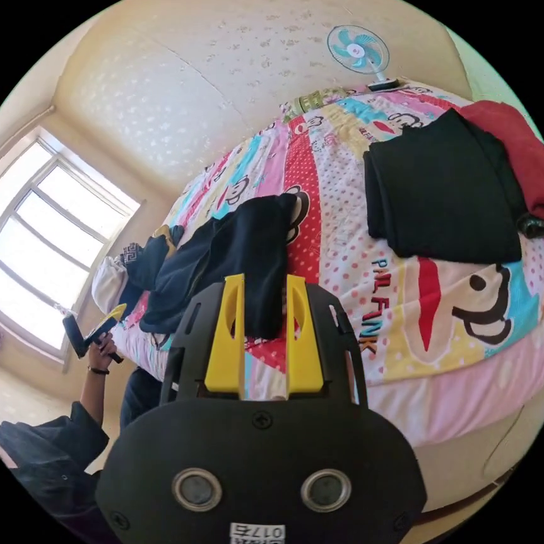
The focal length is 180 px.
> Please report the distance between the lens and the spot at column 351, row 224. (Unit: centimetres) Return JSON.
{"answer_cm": 28.0}
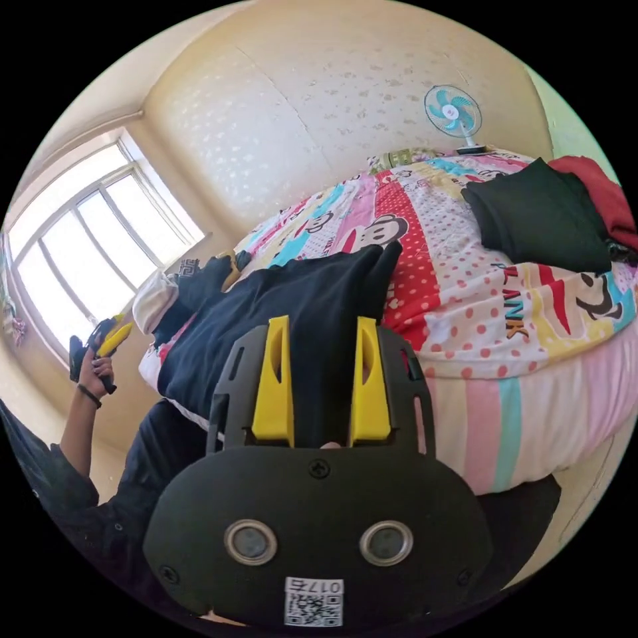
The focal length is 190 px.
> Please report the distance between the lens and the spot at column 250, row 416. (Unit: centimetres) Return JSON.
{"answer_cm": 6.3}
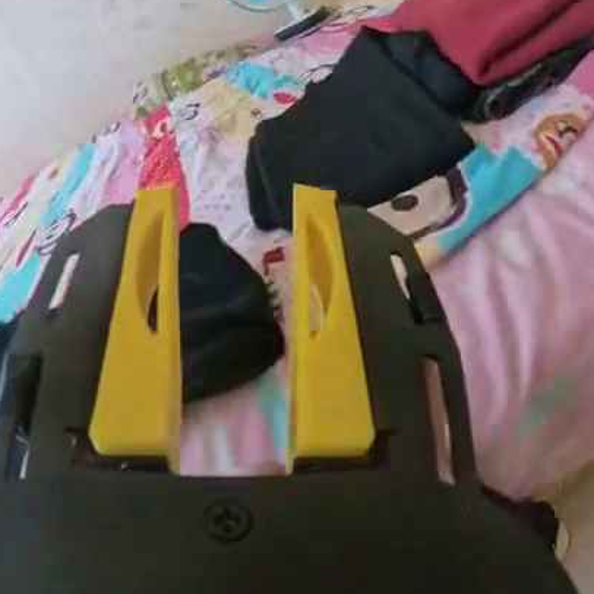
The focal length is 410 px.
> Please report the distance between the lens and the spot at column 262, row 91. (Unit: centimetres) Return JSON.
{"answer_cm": 89.7}
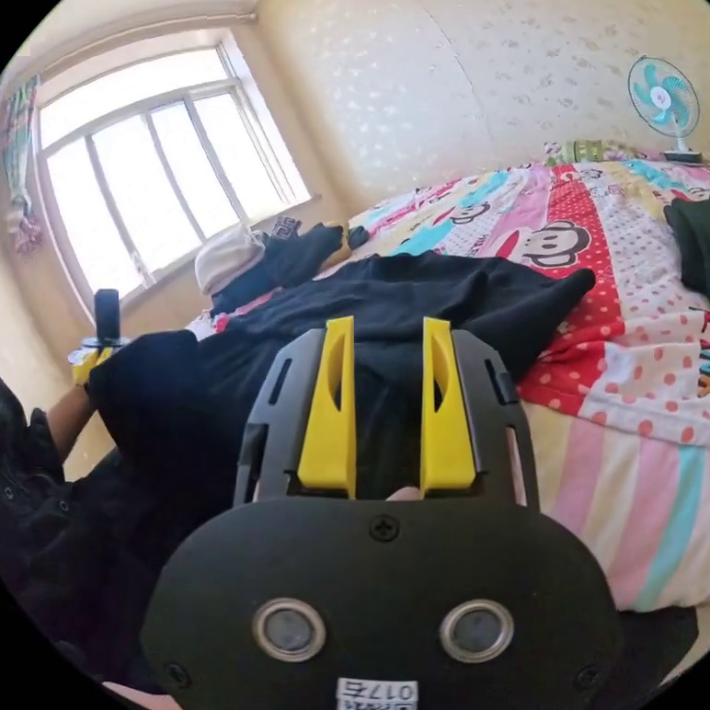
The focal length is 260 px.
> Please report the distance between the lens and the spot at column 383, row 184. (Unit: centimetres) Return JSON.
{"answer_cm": 166.4}
